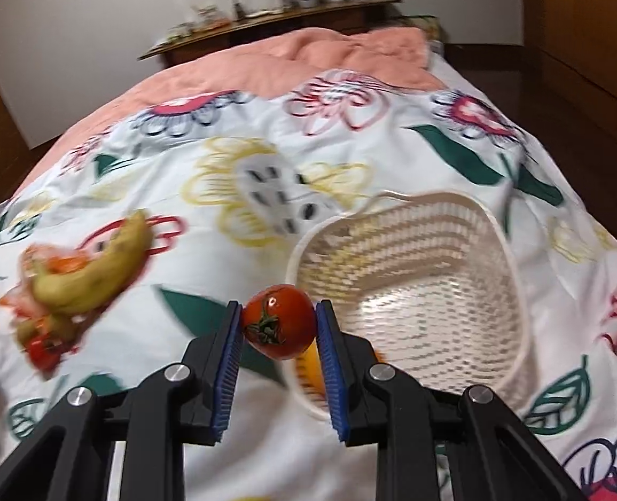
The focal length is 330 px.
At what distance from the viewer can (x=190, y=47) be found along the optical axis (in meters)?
2.028

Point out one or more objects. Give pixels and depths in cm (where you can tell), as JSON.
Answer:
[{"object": "small orange fruit", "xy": [312, 365]}, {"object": "white basket", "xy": [416, 248], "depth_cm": 28.4}, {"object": "red tomato", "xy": [277, 320], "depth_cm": 11.2}]

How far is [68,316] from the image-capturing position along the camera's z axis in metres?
0.199

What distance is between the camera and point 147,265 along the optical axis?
226mm

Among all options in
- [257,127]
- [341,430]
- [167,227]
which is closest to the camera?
[341,430]

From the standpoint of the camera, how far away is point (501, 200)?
30.3cm

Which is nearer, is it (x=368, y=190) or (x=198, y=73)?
(x=368, y=190)

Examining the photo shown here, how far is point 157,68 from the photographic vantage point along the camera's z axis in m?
2.471

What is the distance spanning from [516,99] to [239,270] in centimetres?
258.0

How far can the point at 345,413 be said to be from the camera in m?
0.072

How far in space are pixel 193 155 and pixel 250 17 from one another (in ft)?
8.181

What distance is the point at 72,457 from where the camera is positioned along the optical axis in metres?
0.043

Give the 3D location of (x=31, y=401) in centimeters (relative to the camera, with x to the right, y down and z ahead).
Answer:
(-19.7, 11.8, 15.6)

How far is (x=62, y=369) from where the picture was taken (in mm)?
175

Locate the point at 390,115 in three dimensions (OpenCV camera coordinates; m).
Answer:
(0.119, -0.187, 0.426)

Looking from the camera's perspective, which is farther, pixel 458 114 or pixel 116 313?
pixel 458 114

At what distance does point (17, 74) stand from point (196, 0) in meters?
2.326
